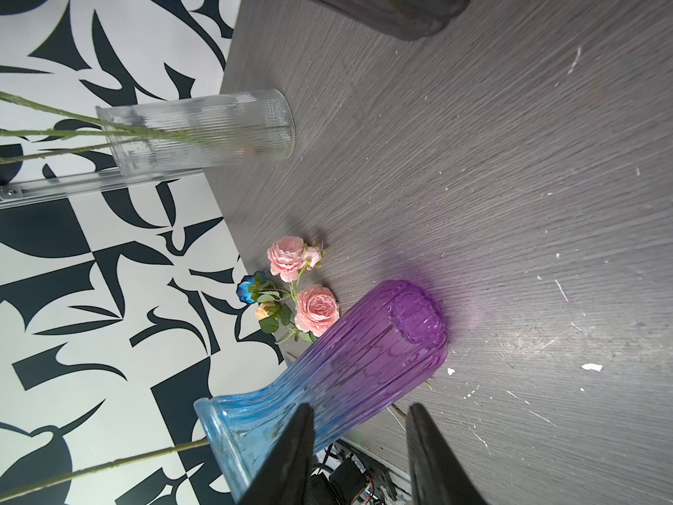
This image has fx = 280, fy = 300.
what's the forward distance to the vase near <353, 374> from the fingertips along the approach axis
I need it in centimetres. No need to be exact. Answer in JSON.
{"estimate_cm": 11}
